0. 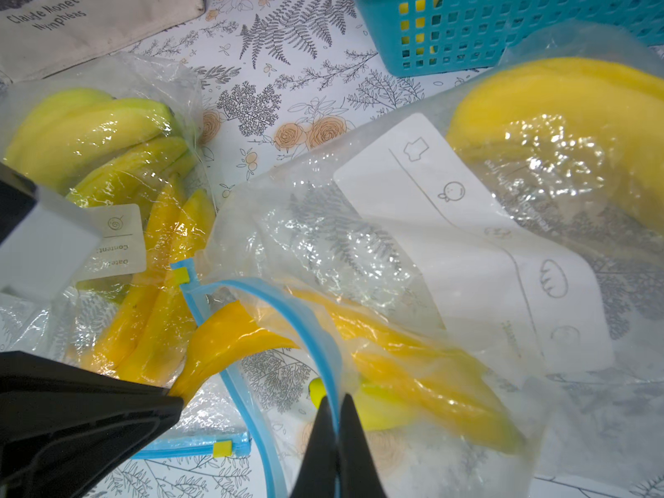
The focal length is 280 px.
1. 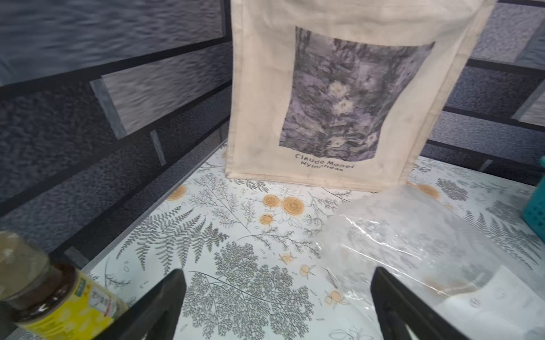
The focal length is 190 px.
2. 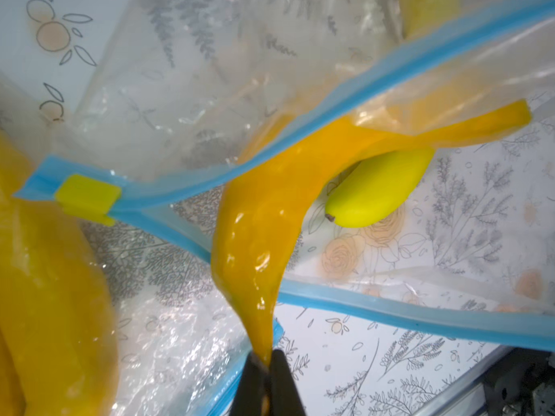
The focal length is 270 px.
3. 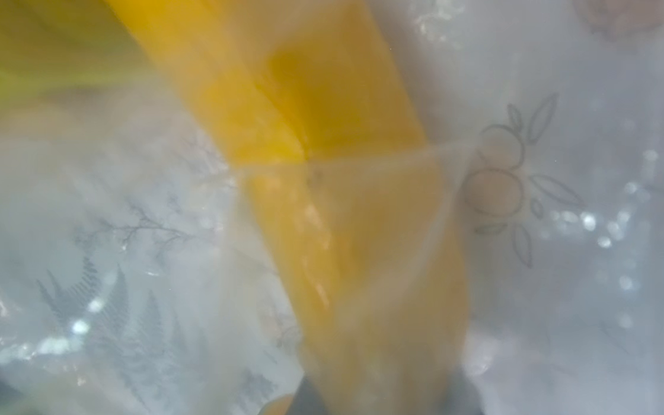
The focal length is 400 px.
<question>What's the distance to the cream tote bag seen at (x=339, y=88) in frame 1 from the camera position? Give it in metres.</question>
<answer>Close to 0.227 m.</answer>
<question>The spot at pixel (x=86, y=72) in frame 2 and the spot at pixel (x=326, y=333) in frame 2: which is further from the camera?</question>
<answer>The spot at pixel (x=326, y=333) in frame 2 sits farther back.</answer>
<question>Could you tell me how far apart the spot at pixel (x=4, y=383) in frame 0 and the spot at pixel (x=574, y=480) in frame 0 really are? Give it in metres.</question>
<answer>Around 0.272 m, point to point.</answer>
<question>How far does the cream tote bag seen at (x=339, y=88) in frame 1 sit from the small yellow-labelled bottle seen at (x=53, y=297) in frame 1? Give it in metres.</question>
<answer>Straight line: 0.304 m.</answer>
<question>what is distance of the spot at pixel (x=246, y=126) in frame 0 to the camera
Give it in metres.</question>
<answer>I'd estimate 0.302 m.</answer>
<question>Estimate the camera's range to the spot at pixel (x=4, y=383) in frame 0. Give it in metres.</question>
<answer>Depth: 0.094 m.</answer>
